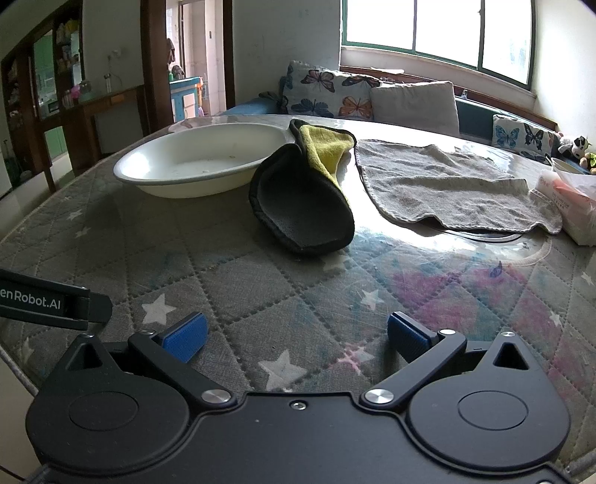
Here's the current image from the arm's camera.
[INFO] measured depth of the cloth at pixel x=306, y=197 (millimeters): 244
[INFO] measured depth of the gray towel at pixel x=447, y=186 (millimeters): 319
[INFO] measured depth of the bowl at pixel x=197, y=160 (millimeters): 369
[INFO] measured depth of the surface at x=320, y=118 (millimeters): 608
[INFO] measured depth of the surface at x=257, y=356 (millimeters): 138
